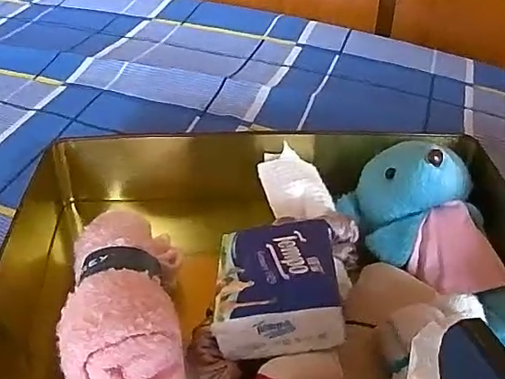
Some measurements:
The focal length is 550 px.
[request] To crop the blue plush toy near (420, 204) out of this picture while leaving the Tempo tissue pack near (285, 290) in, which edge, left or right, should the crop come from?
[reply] right
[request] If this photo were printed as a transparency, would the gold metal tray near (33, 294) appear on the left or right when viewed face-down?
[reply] right
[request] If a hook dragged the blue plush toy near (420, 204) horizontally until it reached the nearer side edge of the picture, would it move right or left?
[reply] right
